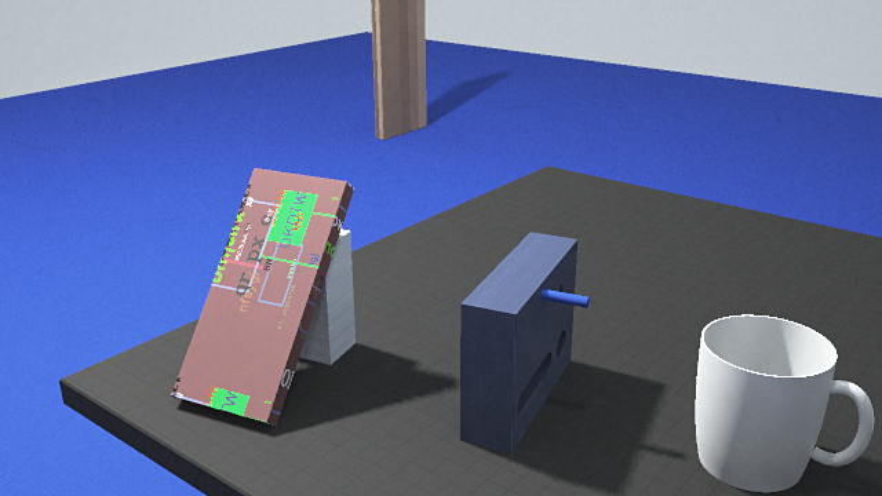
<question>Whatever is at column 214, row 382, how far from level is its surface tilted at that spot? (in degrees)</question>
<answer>48</answer>
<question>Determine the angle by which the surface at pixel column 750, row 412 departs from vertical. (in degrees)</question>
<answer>2</answer>
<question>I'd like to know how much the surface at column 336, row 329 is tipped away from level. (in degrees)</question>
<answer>90</answer>
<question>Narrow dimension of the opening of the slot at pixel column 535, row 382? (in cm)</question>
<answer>2</answer>
